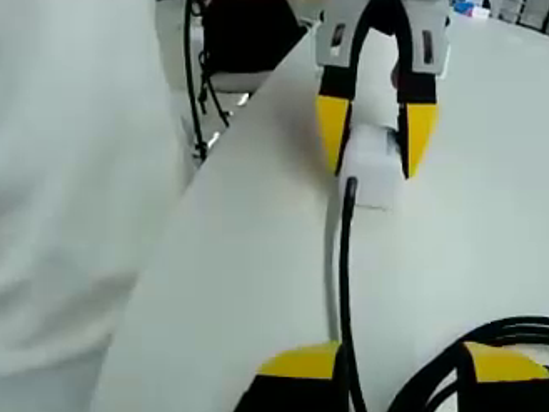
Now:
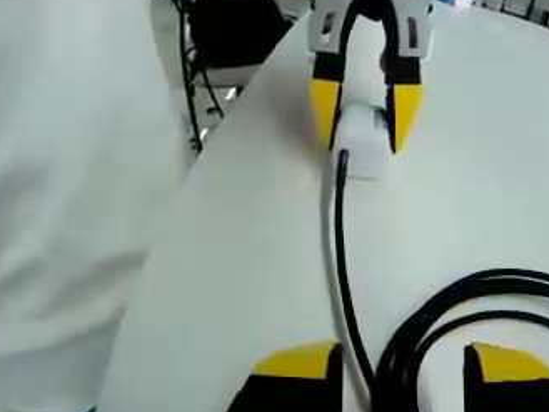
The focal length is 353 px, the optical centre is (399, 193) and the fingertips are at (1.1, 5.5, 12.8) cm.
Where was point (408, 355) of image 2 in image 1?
out of view
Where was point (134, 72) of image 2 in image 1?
[133, 76]
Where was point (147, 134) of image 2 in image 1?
[146, 142]
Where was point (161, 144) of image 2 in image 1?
[159, 154]
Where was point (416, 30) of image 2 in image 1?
[431, 44]
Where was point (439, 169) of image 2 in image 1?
[452, 192]
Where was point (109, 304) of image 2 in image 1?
[97, 329]
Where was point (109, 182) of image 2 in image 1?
[100, 198]
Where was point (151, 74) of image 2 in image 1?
[151, 79]
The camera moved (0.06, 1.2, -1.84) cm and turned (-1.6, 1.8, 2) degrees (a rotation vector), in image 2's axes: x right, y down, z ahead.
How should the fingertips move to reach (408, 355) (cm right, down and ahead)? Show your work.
Same point in image 1: out of view, so can't triangulate
Depth by eye ~ 14.1 cm
Right of the camera ~ 0.4 cm
Down from the camera ~ 7.0 cm
From the fingertips = (right, down, depth) - fingertips = (0.4, 7.0, 14.1) - (1.1, 5.5, 12.8) = (-0.7, 1.5, 1.3) cm
If I closed now, would that point be between the fingertips? maybe
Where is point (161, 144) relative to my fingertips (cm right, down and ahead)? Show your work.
Same point in image 1: (159, 154)
Lens distortion: significant, but it mostly cancels in the depth
With the camera's turn undone = (159, 154) rotated by (1.6, -1.8, -2) degrees = (140, 152)
Parallax in x = 140 - 161 = -21 px
Pixels from centre = 140 - 399 = -259 px
Depth = (focal length * move right - pixels from centre * move ahead) / parallax = (353 * 0.06 - (-259) * (-1.84)) / (-21) = (21.18 - 476.56) / (-21) = -455.38 / (-21) = 21.7 cm
Right of the camera ~ -17.7 cm
Down from the camera ~ -3.7 cm
From the fingertips = (right, down, depth) - fingertips = (-17.7, -3.7, 21.7) - (1.1, 5.5, 12.8) = (-18.8, -9.2, 8.9) cm
If I closed now, would that point be between the fingertips? no
